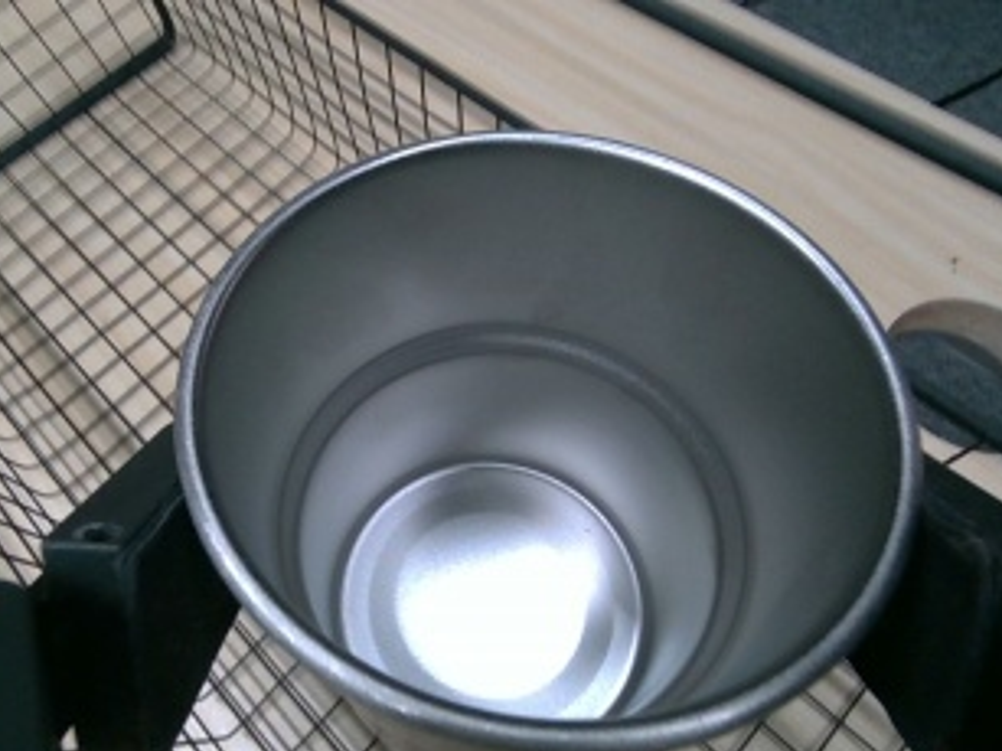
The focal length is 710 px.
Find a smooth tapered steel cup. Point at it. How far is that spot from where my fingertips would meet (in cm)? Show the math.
Where the fingertips would meet: at (502, 433), depth ~ 11.2 cm
Smooth tapered steel cup: at (549, 448), depth ~ 13.2 cm
Forward = object depth - fingertip depth = 13.2 - 11.2 = 2.0 cm
Right of the fingertips ~ 1.0 cm
Down from the fingertips ~ 0.4 cm
Distance = sqrt(forward**2 + right**2 + down**2) = sqrt(2.0**2 + 1.0**2 + 0.4**2) = 2.3 cm
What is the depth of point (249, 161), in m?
0.262
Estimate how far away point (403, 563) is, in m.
0.131
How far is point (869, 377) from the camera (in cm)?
7.6
